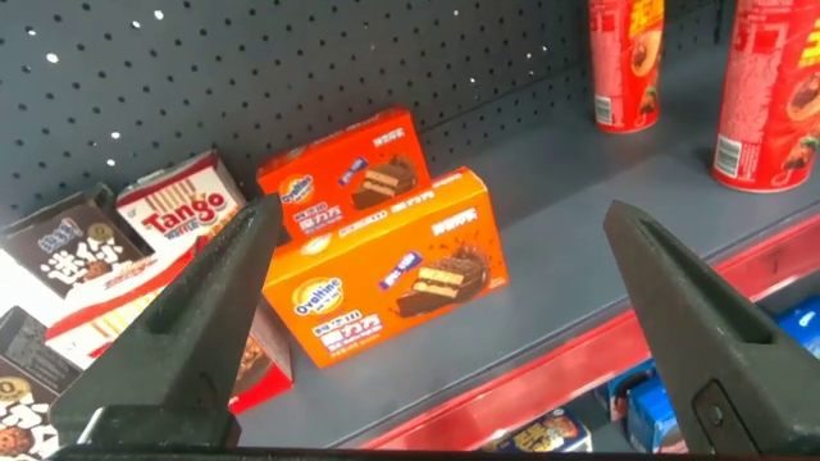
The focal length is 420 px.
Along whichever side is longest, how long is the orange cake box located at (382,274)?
around 17.3 cm
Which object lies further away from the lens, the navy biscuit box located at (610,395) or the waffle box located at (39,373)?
the navy biscuit box
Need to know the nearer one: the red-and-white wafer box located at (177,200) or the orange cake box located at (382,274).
the orange cake box
